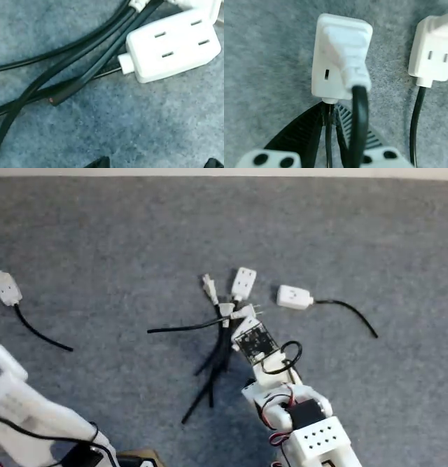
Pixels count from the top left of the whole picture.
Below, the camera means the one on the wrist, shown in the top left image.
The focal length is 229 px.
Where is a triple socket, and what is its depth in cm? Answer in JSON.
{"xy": [170, 44], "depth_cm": 13.1}
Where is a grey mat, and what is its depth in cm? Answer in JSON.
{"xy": [163, 123], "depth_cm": 14.6}
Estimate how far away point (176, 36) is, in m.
0.131
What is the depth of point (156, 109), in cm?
14.7
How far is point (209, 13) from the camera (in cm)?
14.7
